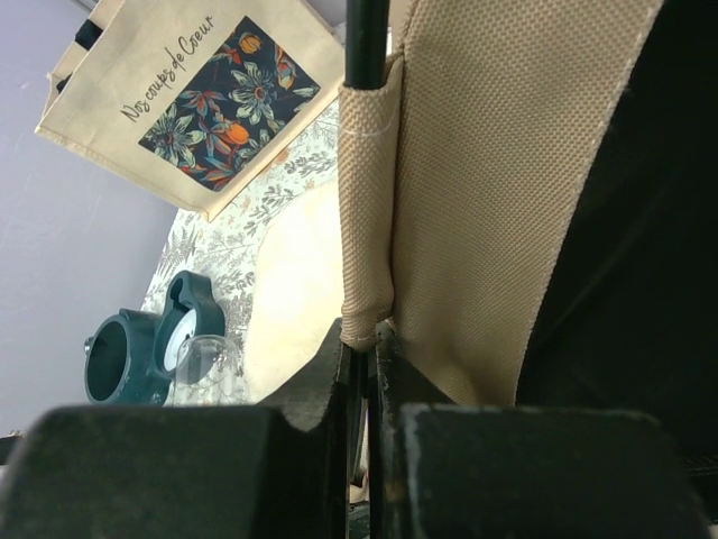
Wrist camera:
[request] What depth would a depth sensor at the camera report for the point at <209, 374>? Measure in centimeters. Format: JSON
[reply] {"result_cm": 56.6}
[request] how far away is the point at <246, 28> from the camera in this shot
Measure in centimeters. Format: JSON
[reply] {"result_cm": 53.0}
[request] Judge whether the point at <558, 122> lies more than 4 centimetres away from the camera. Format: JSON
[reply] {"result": true}
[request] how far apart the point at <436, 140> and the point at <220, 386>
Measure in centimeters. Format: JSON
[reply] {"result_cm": 51.6}
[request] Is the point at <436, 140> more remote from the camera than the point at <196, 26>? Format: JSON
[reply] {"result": false}
